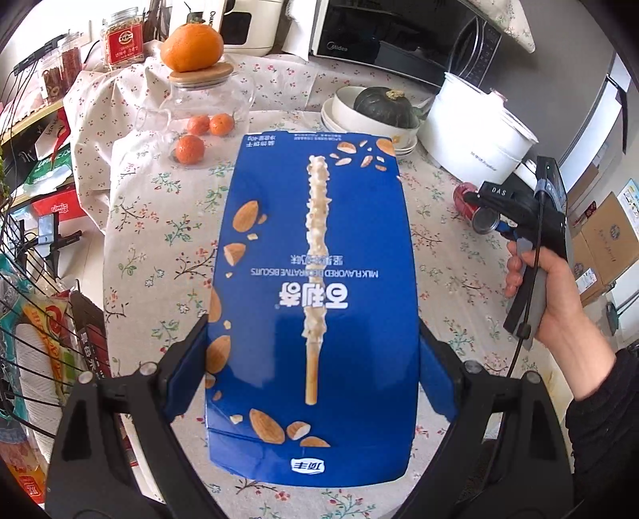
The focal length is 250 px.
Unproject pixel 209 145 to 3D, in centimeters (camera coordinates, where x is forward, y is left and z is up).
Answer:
(32.3, 15.0, 15.8)

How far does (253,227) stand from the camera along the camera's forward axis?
11.2 cm

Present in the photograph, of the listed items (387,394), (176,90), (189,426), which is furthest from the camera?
(176,90)

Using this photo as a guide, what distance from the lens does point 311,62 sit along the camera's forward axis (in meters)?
0.37

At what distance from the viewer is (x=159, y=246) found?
0.722 feet

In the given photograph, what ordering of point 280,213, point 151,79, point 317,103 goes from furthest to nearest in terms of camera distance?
point 317,103 > point 151,79 > point 280,213

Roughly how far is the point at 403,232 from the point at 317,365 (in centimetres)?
7.1

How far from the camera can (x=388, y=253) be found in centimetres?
10.6

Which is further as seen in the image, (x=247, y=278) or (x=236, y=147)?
(x=236, y=147)

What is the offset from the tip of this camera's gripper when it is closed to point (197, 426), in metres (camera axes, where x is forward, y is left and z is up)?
(0.010, 0.087, -0.102)

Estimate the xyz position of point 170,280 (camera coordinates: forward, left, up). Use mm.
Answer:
(204, 131, -28)

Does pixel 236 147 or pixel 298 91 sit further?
pixel 298 91

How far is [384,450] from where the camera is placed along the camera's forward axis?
0.07m

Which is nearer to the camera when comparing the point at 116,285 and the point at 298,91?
the point at 116,285

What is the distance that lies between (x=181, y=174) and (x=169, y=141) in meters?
0.06

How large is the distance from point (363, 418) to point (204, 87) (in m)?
0.33

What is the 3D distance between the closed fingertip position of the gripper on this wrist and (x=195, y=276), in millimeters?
135

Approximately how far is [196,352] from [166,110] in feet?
0.93

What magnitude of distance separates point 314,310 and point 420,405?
0.18 m

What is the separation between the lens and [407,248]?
10.7cm

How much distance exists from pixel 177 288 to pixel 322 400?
175mm

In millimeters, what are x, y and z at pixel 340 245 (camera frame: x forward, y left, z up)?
(108, -14, 3)

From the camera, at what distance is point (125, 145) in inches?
11.60

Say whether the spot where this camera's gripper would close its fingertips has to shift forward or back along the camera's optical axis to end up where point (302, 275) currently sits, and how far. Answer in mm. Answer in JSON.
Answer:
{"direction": "back", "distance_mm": 28}

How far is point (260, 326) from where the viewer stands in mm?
95

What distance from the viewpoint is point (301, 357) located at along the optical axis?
90 mm

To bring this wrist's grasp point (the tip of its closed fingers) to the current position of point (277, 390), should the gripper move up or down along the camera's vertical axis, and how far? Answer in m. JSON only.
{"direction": "down", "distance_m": 0.020}
